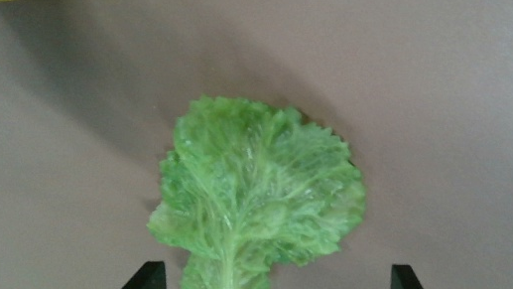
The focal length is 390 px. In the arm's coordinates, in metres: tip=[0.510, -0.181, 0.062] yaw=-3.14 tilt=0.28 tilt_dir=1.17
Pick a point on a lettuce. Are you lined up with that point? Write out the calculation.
Lettuce: pixel (263, 188)
Spot straight below the gripper: (295, 212)
Offset right in the image ≈ -0.017 m
Offset up in the image ≈ 0.013 m
Image right, in the arm's axes = (cos(yaw), sin(yaw)) = (cos(-3.14), sin(-3.14)) = (-1.000, -0.002)
Image up, in the arm's axes = (-sin(yaw), cos(yaw)) = (0.002, -1.000)
Move = offset right × image right + offset up × image up = -0.017 × (-1.000, -0.002) + 0.013 × (0.002, -1.000) = (0.017, -0.013) m
Target = tip + move = (0.510, -0.181) + (0.017, -0.013) = (0.527, -0.194) m
Distance to move = √(0.017² + (-0.013)²) = 0.021 m
Lined up (within 0.02 m)? 0.021 ≥ 0.02, so no
